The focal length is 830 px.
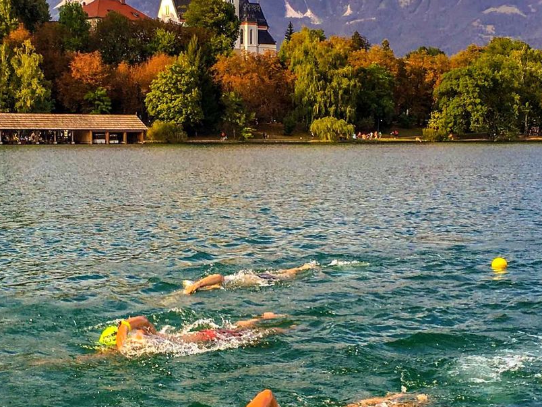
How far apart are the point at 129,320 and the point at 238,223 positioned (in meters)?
18.0

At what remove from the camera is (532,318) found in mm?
17307

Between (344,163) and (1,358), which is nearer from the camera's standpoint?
(1,358)

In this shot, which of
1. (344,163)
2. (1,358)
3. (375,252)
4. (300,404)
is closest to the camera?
(300,404)

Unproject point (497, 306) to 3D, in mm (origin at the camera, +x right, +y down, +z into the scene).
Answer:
(5055, 2296, 18538)

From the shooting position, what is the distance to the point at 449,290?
797 inches

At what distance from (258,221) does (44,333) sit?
17.8 metres

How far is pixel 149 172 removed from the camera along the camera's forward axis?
60.5m

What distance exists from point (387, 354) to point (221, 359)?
297cm

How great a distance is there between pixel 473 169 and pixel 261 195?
28.2m

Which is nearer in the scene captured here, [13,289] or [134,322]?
[134,322]

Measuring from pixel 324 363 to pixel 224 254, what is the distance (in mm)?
11487

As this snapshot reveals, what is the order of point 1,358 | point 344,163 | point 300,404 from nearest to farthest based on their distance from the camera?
point 300,404 → point 1,358 → point 344,163

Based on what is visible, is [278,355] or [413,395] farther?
[278,355]

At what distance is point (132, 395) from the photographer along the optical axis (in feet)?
41.5

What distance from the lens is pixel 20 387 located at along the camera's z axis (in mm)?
12938

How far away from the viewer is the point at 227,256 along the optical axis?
25082 mm

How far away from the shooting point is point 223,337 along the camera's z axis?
15548 mm

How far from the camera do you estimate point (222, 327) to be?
53.3 ft

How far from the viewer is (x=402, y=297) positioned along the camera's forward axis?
19.5m

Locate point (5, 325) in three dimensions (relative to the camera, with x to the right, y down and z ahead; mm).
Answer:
(-5388, 2482, 16661)

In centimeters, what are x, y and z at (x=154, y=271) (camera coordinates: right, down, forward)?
(-321, 189, 2274)

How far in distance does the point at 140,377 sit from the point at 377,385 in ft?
12.7
